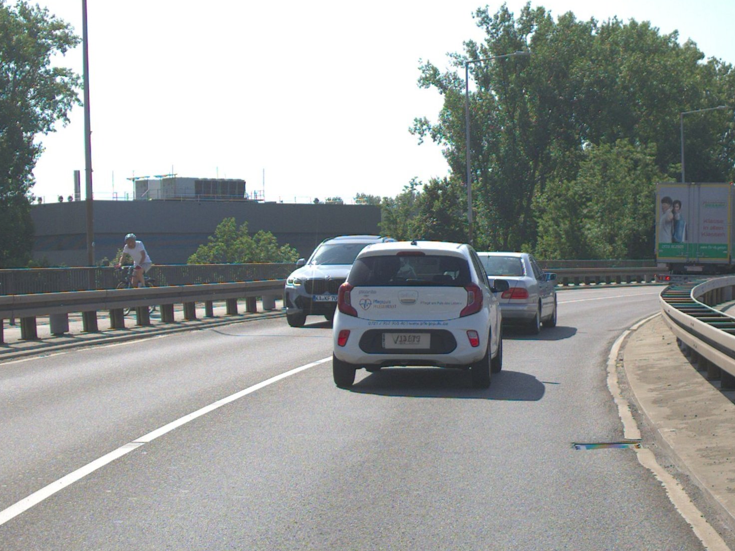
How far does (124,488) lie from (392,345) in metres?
6.89

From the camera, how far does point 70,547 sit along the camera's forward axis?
8.04 metres

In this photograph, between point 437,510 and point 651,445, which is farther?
point 651,445

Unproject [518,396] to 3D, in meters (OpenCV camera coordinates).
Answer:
(1.44, 1.15, 16.21)

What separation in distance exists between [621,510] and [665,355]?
12.2 meters

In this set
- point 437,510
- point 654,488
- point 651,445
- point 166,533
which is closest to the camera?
point 166,533

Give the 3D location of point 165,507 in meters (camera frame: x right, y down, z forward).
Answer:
(-1.08, 1.24, 9.19)

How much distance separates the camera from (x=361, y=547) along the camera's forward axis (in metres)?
8.07

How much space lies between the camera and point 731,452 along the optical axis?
439 inches

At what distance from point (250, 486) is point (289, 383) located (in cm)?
702

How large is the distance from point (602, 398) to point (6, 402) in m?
5.45

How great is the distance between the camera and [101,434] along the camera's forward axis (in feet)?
41.1

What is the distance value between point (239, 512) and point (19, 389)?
7.80 meters

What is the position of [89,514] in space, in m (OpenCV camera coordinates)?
(-1.47, 1.25, 9.04)

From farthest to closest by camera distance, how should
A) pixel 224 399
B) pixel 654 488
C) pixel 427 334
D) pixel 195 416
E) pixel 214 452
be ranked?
1. pixel 427 334
2. pixel 224 399
3. pixel 195 416
4. pixel 214 452
5. pixel 654 488

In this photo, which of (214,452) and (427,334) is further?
(427,334)

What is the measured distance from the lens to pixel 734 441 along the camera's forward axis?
1157cm

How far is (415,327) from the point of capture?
16.4m

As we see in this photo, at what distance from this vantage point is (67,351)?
22016 millimetres

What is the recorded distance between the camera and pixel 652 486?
1004 centimetres

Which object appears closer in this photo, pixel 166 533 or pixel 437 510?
pixel 166 533

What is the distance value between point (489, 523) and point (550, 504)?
84cm

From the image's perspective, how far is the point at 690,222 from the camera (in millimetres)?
55728
